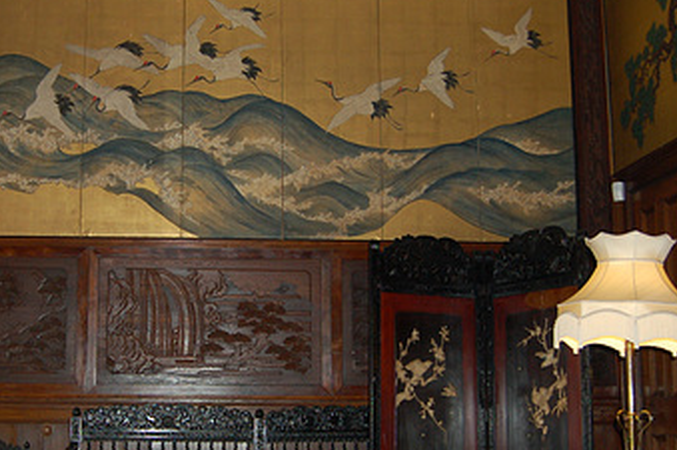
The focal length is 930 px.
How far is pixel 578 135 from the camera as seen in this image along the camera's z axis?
7724 mm

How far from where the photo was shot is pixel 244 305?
695cm

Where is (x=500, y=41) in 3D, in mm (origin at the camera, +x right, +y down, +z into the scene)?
(1274, -1465, 7758)

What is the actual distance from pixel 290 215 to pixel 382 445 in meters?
2.20

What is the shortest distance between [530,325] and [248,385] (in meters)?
2.12

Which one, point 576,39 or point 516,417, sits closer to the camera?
point 516,417

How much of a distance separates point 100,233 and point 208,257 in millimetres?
846

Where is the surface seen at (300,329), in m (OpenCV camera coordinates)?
(-0.29, 0.78, 6.99)

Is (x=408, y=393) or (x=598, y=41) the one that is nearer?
(x=408, y=393)

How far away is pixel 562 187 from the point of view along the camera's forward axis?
763 centimetres

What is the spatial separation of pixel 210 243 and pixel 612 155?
129 inches

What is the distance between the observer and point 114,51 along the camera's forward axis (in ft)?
23.7

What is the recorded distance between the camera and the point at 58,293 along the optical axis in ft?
22.2

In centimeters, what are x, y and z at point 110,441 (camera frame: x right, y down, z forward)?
(-163, 155, 649)

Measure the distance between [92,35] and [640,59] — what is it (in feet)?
13.7

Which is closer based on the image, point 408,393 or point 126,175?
point 408,393

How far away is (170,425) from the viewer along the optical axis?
6480mm

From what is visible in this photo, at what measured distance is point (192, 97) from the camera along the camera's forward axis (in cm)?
724

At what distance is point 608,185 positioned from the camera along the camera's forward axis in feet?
25.2

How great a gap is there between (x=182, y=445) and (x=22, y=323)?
1498 millimetres

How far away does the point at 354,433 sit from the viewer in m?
6.71
